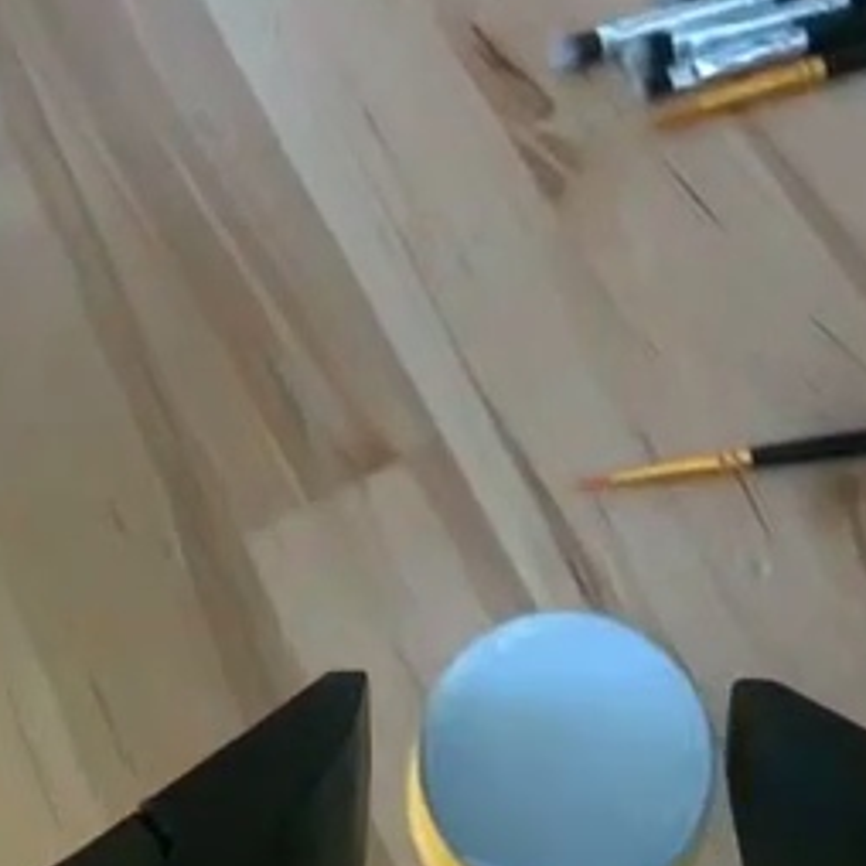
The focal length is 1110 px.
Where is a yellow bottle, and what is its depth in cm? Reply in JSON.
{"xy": [560, 775], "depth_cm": 9.9}
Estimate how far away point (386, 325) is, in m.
0.23
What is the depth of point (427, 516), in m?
0.21
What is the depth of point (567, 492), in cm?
21.3
